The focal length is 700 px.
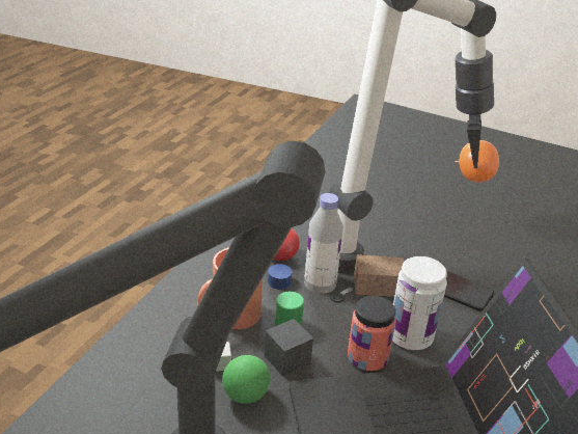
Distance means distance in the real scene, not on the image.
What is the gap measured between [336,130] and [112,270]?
45.78 inches

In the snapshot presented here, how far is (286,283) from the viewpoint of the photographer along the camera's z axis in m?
1.208

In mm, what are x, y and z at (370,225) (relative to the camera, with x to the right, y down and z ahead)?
(165, 18, 1394)

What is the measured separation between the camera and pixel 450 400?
0.997m

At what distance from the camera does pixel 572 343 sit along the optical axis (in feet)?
2.743

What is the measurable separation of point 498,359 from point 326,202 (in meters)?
0.365

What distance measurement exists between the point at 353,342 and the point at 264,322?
0.552ft

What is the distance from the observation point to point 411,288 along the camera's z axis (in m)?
1.036

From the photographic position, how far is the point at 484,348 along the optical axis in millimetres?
979

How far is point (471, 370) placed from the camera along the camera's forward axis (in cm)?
98.9

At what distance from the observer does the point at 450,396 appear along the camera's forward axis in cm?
100.4

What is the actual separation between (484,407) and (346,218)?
0.411 meters

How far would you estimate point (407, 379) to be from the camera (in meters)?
1.029

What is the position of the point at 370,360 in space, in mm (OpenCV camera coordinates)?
(123, 216, 1038)

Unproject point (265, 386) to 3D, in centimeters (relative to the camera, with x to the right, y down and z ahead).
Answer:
(-3.3, 23.5, 96.9)

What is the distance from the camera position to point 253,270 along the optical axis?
2.303ft
